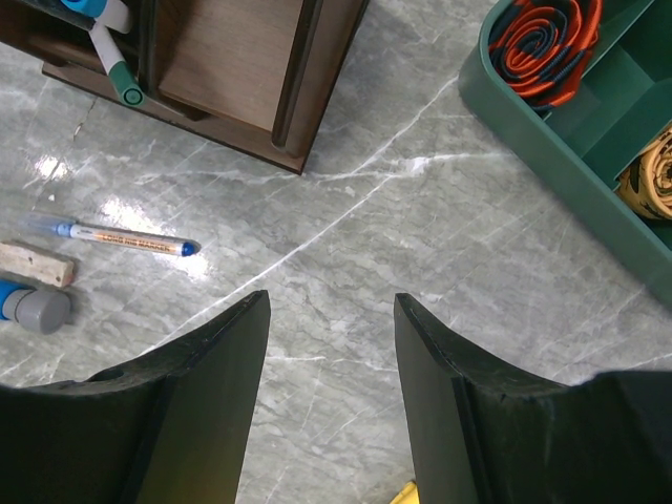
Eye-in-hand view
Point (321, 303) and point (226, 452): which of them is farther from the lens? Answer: The more distant is point (321, 303).
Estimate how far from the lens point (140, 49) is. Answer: Depth: 20.9 cm.
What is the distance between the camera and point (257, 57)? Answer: I'd say 22.1 cm.
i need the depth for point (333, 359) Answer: Its depth is about 33.4 cm.
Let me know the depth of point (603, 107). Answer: Estimated at 30.7 cm.
